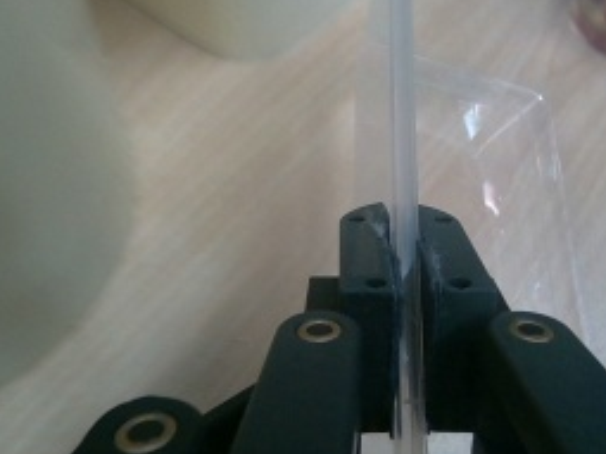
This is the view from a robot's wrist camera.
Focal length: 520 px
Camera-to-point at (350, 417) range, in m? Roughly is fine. Around 0.06 m.
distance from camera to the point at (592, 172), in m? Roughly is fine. Around 0.19 m.
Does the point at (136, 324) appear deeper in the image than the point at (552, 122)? No.
